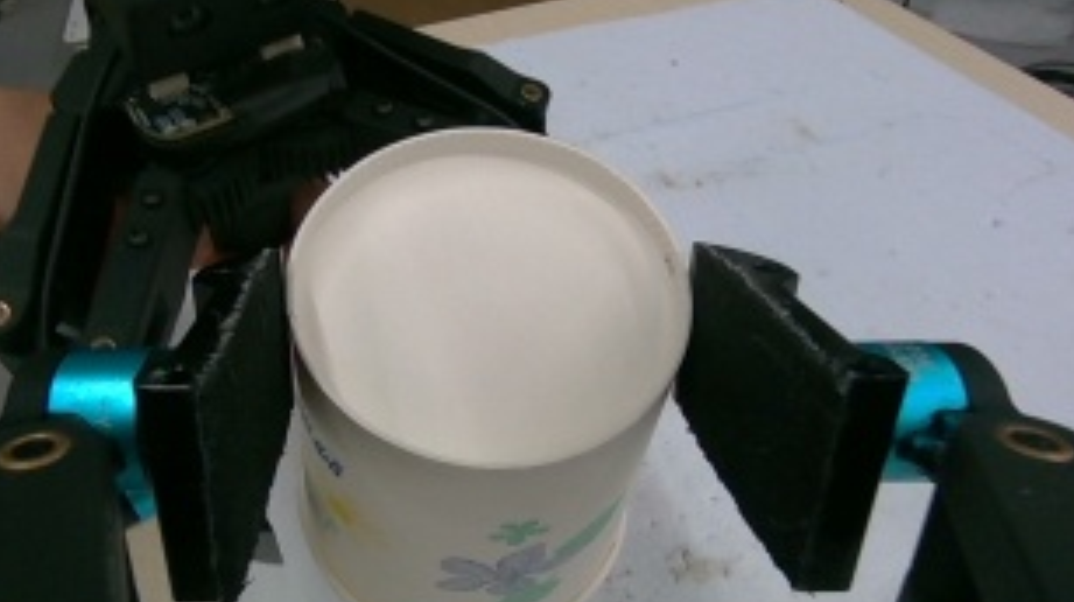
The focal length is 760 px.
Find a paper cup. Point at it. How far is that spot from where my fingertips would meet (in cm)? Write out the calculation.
Where the fingertips would meet: pixel (486, 390), depth ≈ 11.2 cm
Paper cup: pixel (491, 281), depth ≈ 10.3 cm
Ahead = object depth − fingertip depth = 10.3 − 11.2 = -0.9 cm
Right of the fingertips ≈ 0.0 cm
Down from the fingertips ≈ -1.5 cm
Straight-line distance = √(ahead² + right² + down²) = √((-0.9)² + 0.0² + (-1.5)²) = 1.7 cm
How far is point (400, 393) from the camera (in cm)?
9.5
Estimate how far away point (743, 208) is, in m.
0.391
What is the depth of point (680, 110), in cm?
45.7
